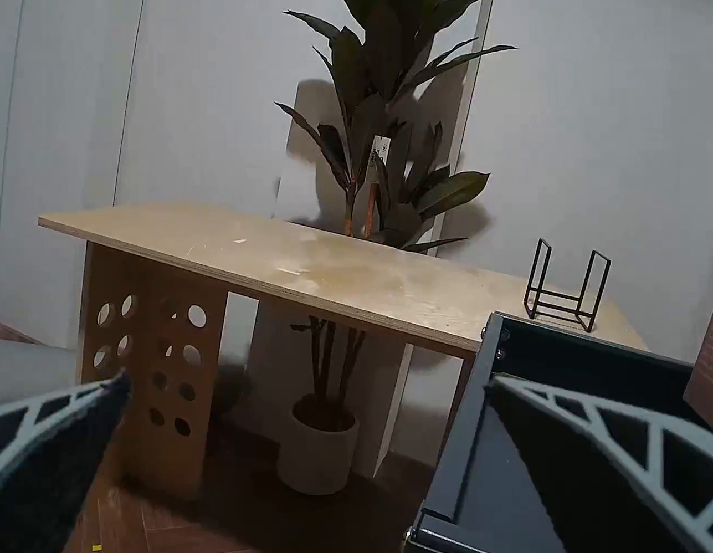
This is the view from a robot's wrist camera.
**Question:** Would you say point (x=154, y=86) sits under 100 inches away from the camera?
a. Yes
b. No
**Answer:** a

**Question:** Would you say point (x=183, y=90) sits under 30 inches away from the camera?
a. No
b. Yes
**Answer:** a

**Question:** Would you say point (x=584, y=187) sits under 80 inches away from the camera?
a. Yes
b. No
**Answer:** a

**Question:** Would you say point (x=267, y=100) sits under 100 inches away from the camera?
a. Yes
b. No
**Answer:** a

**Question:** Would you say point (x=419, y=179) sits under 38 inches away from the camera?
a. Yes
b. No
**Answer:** b

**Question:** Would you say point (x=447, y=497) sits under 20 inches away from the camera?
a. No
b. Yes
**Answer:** b

